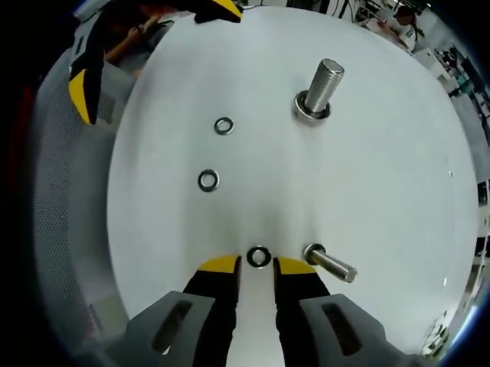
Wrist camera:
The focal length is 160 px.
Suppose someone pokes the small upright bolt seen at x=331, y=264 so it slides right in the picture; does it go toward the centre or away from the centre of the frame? away from the centre
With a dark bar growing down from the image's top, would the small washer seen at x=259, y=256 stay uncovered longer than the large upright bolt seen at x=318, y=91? yes
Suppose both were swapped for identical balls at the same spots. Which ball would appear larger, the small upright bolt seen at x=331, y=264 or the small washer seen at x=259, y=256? the small upright bolt
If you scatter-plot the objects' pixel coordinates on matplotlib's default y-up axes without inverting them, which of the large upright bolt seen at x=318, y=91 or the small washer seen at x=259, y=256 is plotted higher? the small washer
